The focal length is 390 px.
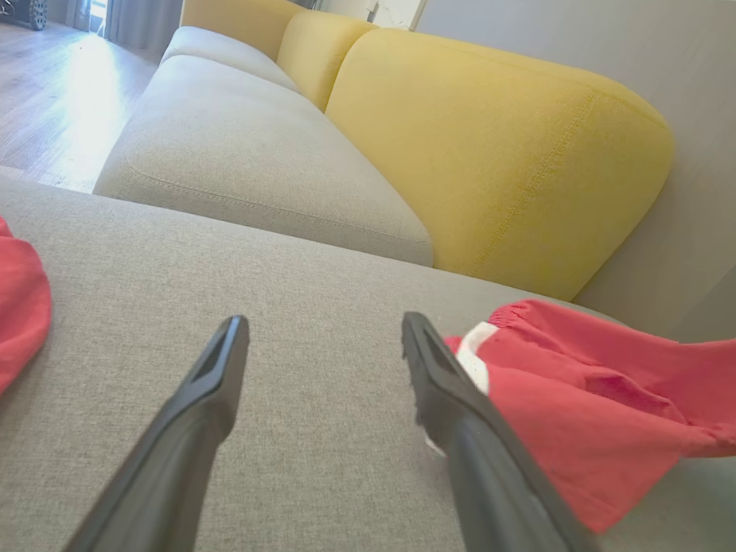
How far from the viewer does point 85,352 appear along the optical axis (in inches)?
7.36

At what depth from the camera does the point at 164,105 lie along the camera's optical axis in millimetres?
701

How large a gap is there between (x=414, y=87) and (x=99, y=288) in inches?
37.12

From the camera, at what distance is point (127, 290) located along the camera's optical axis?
0.777ft

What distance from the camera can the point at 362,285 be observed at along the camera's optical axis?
1.227 feet

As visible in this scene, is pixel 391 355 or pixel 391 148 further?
pixel 391 148

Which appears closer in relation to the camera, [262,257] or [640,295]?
[262,257]

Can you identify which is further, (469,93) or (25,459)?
(469,93)

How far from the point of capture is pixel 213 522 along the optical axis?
0.15 meters

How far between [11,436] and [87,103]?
6.314 ft

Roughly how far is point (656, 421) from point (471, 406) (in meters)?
0.24

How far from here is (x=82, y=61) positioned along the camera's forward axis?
2.02 metres

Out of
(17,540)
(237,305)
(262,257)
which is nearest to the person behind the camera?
(17,540)

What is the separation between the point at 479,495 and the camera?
0.07m

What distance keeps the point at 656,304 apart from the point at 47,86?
7.303ft

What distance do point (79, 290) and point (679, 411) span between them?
0.43 m

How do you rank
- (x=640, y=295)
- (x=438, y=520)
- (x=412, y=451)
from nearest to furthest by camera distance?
(x=438, y=520), (x=412, y=451), (x=640, y=295)

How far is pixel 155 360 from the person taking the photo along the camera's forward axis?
201 mm

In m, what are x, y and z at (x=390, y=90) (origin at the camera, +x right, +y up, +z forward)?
(0.059, 0.511, 1.099)

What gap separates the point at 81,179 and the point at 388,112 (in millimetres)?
885

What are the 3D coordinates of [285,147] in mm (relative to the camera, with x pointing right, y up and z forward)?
(-154, 239, 721)

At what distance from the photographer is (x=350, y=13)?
2.38 metres

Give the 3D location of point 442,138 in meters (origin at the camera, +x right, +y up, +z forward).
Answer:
(0.155, 0.291, 0.855)
